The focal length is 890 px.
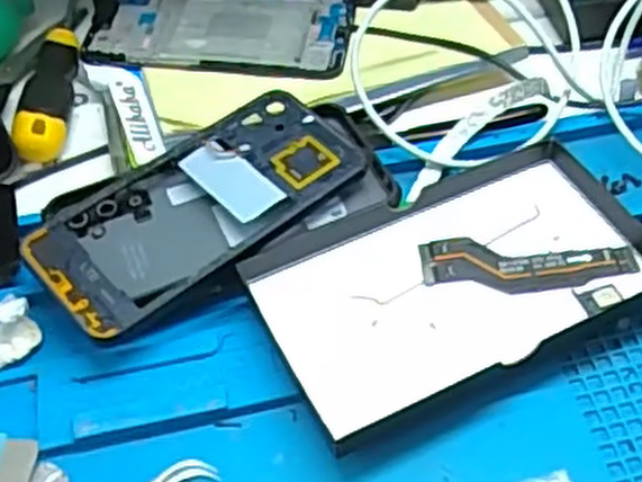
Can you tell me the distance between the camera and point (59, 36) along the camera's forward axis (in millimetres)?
550

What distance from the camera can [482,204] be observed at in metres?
0.441

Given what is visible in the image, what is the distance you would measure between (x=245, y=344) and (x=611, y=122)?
0.233m

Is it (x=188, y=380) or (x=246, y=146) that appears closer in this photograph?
(x=188, y=380)

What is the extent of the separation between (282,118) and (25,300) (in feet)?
0.510

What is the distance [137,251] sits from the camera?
431 mm

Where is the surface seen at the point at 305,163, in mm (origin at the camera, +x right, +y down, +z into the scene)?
(-8, -38, 442)

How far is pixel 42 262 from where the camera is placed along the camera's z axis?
0.408m

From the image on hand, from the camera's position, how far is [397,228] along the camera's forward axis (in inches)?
17.05

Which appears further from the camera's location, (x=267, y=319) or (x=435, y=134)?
(x=435, y=134)

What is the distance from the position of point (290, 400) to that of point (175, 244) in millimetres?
101

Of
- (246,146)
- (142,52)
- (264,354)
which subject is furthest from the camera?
(142,52)

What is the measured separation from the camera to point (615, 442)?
369 mm

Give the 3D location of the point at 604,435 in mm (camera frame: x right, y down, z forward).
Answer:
(120, 82, 371)

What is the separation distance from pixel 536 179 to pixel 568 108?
5.8 centimetres

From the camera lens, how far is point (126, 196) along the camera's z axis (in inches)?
17.69

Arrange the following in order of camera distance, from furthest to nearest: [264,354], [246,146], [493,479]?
[246,146], [264,354], [493,479]

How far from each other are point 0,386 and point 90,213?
93 mm

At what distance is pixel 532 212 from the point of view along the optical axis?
0.440 m

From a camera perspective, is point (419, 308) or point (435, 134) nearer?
point (419, 308)

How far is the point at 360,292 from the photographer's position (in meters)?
0.413

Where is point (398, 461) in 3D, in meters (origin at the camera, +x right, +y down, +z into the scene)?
(0.032, 0.091, 0.368)

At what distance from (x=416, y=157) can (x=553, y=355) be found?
0.132m
